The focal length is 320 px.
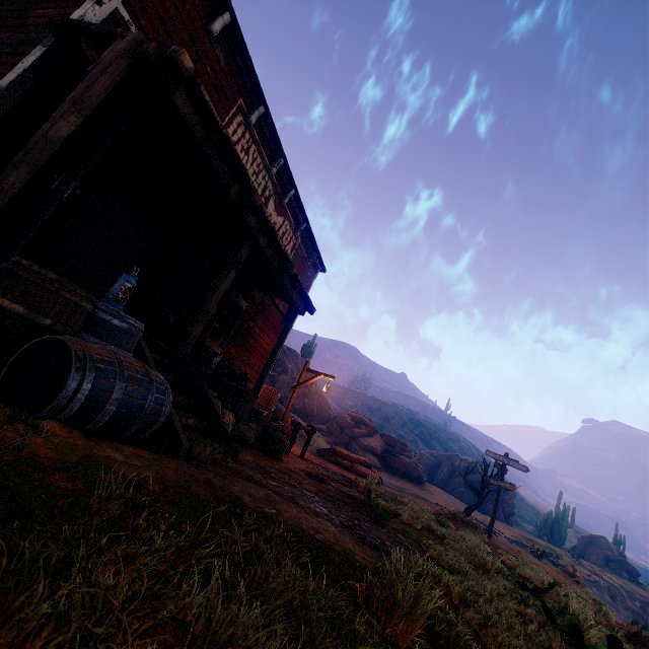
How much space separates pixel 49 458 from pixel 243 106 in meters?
8.31

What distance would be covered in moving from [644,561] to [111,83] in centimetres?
12639

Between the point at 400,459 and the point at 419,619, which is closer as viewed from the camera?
the point at 419,619

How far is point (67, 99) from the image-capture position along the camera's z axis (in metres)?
3.10

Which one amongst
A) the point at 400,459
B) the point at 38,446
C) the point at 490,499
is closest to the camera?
the point at 38,446

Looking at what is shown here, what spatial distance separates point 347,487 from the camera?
25.3 feet

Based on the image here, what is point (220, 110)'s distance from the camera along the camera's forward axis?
6.91 meters

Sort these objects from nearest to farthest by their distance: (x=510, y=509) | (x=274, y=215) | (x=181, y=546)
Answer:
(x=181, y=546) < (x=274, y=215) < (x=510, y=509)

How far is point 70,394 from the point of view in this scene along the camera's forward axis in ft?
6.81

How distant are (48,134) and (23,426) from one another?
9.16 ft

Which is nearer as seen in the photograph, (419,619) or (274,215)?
(419,619)

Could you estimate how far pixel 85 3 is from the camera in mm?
4480

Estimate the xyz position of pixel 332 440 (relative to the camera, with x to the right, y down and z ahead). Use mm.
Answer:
(617, 9421, 26328)

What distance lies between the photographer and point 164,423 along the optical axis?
10.6 ft

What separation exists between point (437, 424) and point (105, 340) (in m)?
68.3

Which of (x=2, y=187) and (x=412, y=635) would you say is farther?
(x=2, y=187)

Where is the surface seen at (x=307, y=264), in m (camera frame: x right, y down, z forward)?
(-0.67, -2.40, 12.92)

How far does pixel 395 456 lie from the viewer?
26.5 meters

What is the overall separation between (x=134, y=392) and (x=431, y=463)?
147ft

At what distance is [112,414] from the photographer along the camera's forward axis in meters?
2.36

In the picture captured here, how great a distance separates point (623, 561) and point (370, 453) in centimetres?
3083

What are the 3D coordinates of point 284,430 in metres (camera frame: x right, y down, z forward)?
(-0.84, 2.23, 6.83)

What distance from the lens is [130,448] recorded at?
235 centimetres
